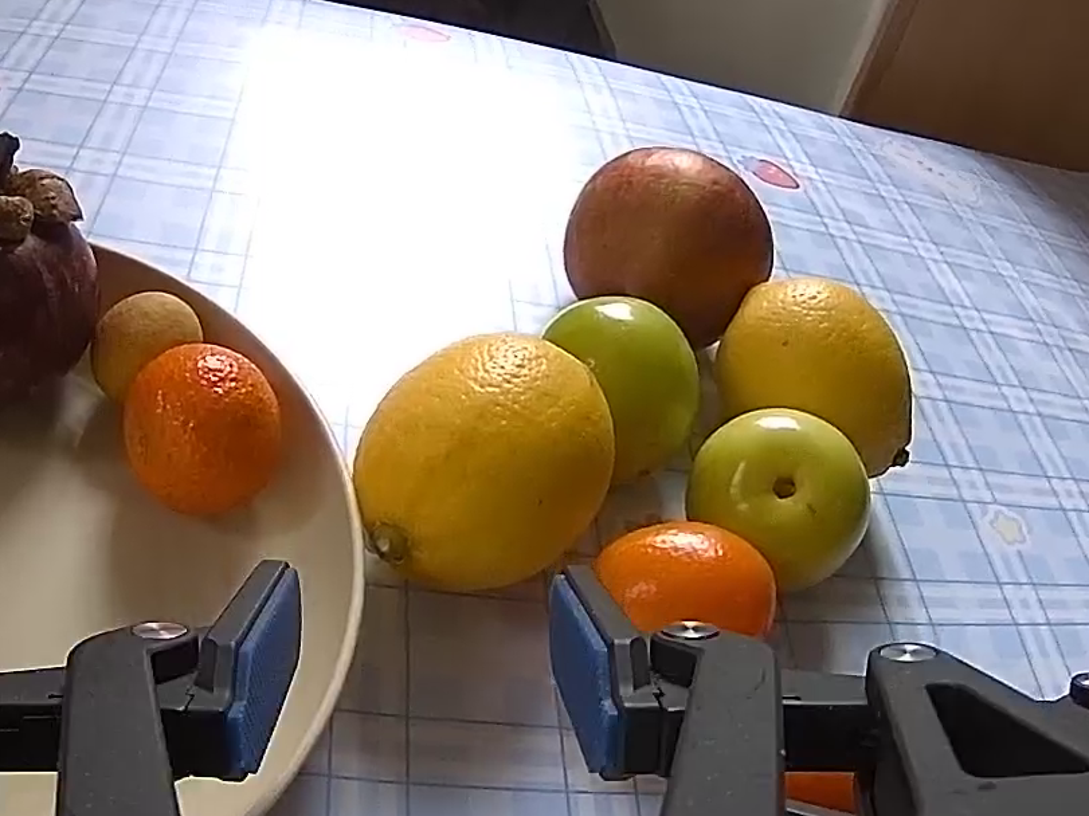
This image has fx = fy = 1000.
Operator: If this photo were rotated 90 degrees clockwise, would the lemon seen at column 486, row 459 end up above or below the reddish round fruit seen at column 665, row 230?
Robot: above
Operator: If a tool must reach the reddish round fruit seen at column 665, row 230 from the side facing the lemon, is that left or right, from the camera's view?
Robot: left
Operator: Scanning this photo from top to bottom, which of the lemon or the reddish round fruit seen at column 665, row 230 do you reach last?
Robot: the lemon
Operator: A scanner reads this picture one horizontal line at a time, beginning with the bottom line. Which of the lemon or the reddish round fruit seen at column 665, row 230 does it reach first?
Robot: the lemon
